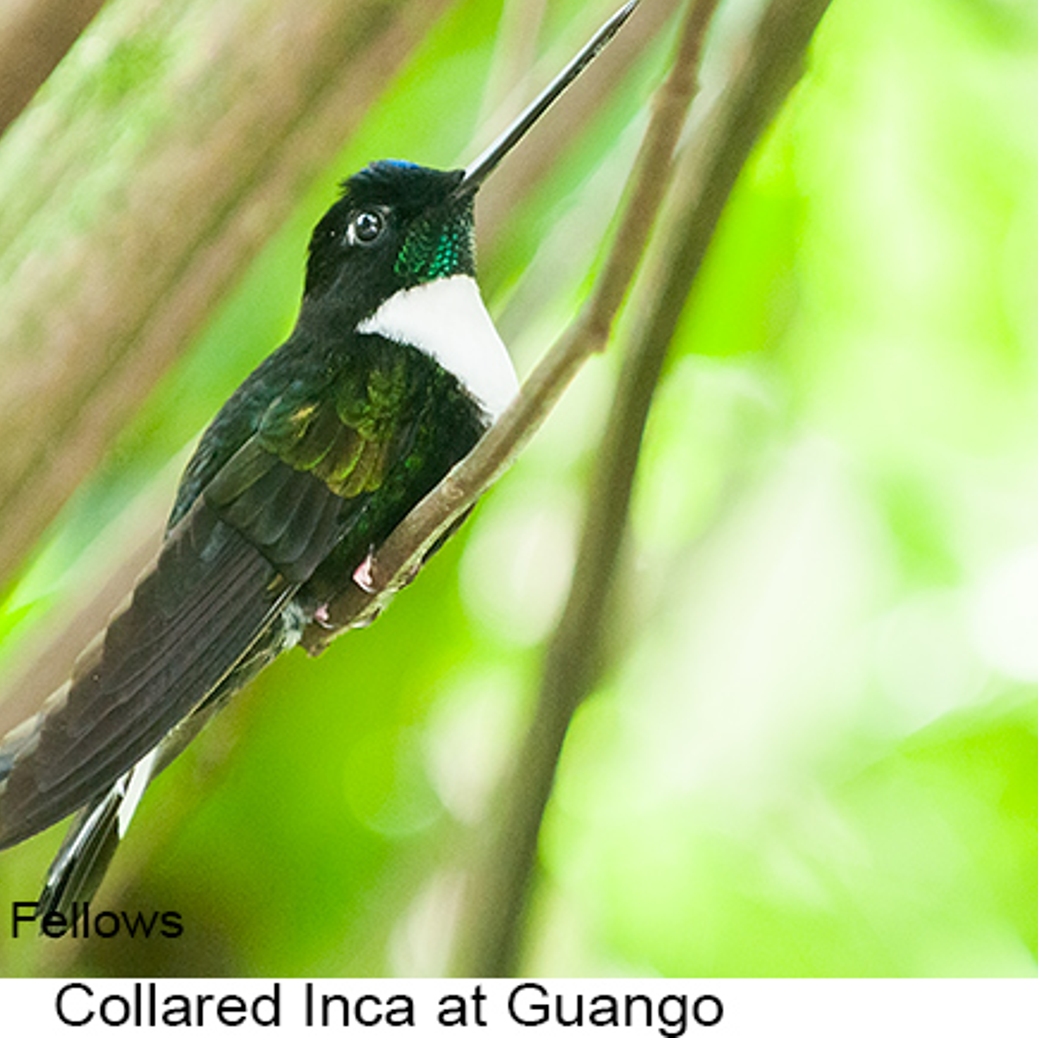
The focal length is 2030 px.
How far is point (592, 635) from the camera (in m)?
0.267
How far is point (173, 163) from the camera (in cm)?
25.5
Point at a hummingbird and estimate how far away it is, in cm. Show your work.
Pixel: (270, 509)
Edge pixels: (41, 917), (635, 1)
Span in the image = √((635 - 41)² + (917 - 1)²) = 1092 px
Real span ≈ 13.9 cm
Distance from the camera = focal length · real span / span in the image = 2030 · 13.9 / 1092 = 25.8 cm
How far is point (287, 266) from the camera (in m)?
0.270
